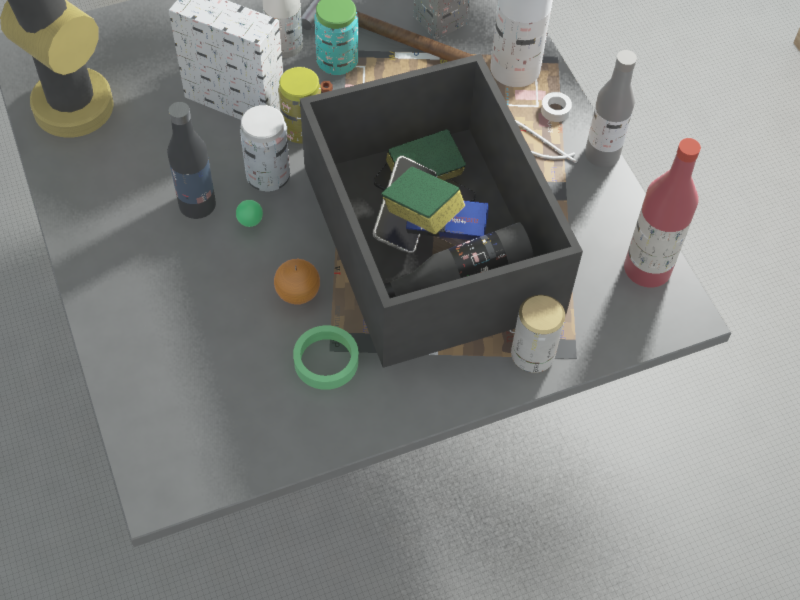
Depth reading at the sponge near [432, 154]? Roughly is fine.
2.0 m
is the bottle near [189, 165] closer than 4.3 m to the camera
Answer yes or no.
yes
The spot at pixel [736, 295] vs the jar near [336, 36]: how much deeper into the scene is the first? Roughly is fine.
0.7 m
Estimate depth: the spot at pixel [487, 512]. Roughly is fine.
2.5 m
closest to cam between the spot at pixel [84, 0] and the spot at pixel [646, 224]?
the spot at pixel [646, 224]
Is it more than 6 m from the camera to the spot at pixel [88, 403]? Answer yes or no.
no
